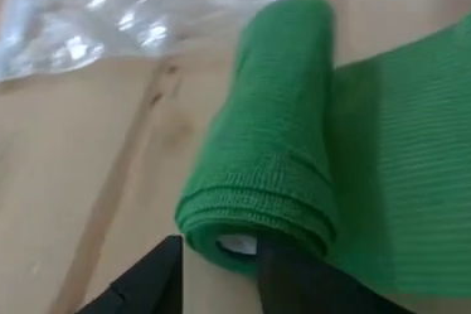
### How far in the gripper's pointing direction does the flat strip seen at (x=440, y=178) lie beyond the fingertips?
0.027 meters

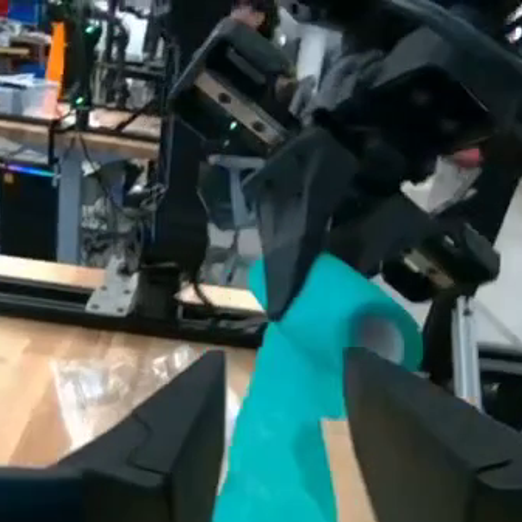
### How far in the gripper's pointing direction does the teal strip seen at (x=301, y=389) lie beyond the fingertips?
0.063 meters

